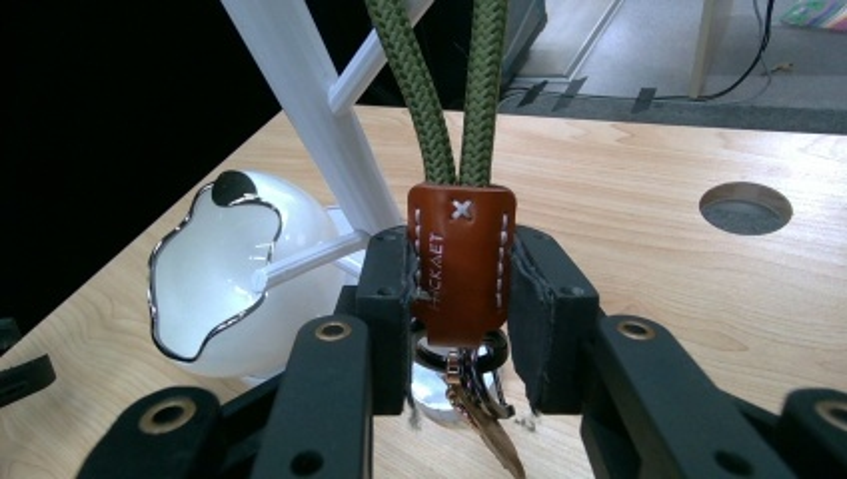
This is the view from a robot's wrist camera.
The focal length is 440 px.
the tan leather charm @ column 460, row 228 real width = 1.9cm
lens-to-tan leather charm @ column 460, row 228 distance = 8.8cm
Distance (the tan leather charm @ column 460, row 228, the white bowl @ column 228, row 324) = 18.4cm
